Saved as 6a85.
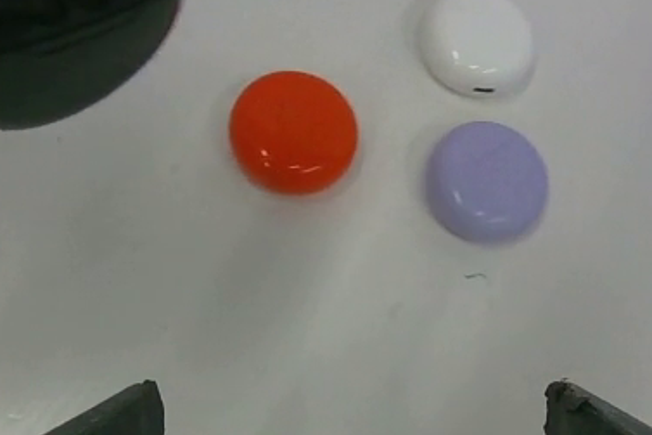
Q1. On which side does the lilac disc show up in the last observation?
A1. right

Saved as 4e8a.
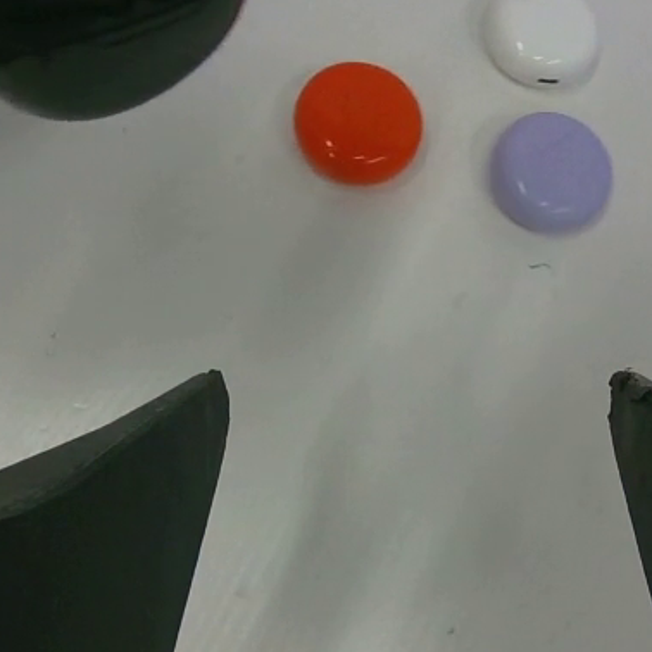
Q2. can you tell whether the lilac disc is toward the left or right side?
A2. right

